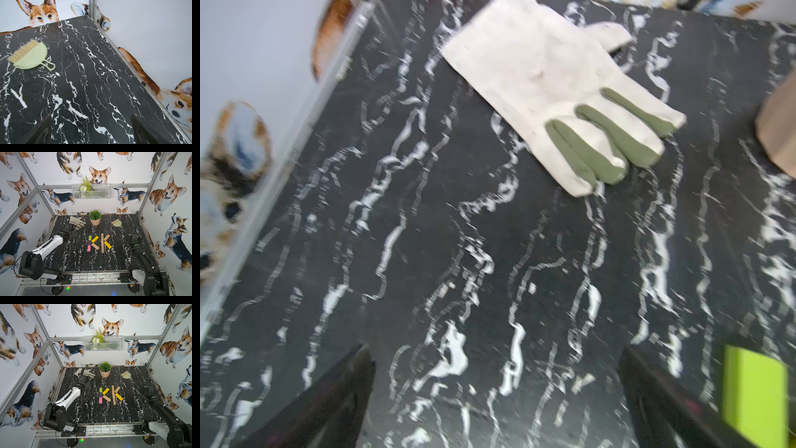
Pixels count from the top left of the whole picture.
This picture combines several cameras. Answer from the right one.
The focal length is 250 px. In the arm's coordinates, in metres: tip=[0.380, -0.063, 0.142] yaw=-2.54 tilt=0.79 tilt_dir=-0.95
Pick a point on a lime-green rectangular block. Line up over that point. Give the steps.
Lime-green rectangular block: at (754, 390)
Where the gripper would land: (505, 329)
Gap right in the image: about 0.183 m
Gap up in the image: about -0.038 m
Image right, in the arm's axes = (cos(yaw), sin(yaw)) = (cos(-2.54), sin(-2.54)) = (-0.824, -0.566)
Image up, in the arm's axes = (-sin(yaw), cos(yaw)) = (0.566, -0.824)
Move = gap right * image right + gap up * image up = 0.183 * (-0.824, -0.566) + (-0.038) * (0.566, -0.824) = (-0.172, -0.072) m
Goal = tip + move = (0.380, -0.063) + (-0.172, -0.072) = (0.208, -0.135) m
Length of the move = sqrt((-0.172)^2 + (-0.072)^2) = 0.186 m
Lined up before moving (within 0.02 m)? 0.186 >= 0.02, so no
